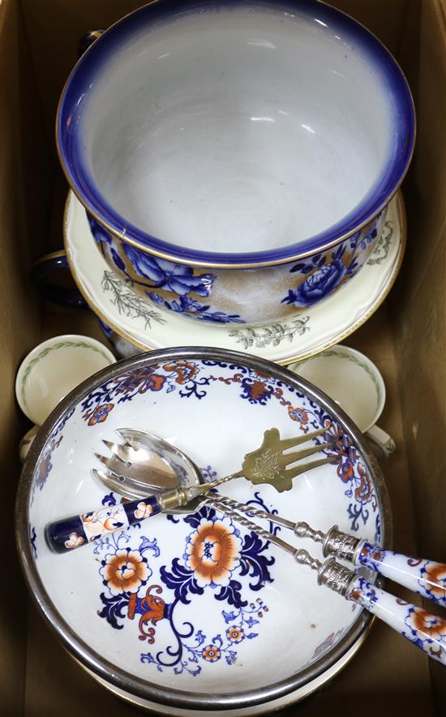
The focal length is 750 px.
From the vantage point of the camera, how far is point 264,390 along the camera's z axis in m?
0.47

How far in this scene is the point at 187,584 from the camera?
438 millimetres

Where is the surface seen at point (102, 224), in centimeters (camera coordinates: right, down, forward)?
(-7, -7, 41)

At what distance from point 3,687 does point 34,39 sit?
44cm

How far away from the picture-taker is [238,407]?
480 millimetres

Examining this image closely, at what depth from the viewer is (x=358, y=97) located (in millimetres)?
500

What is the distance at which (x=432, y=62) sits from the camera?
0.50 meters

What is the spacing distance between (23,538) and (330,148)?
343 millimetres

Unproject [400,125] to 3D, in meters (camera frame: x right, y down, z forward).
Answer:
(0.10, -0.14, 0.44)

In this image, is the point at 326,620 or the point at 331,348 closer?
the point at 326,620

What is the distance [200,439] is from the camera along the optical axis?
477 mm

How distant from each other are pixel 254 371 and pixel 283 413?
0.03 m

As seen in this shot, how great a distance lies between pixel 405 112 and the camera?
1.47ft

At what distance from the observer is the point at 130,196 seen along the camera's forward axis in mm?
544

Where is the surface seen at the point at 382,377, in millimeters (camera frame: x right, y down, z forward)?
(114, 14, 539)

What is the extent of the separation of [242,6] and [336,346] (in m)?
0.24

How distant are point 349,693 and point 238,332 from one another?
229mm

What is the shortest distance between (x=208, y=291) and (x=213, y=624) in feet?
0.62

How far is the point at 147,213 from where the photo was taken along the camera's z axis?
1.79 ft

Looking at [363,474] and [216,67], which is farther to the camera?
[216,67]
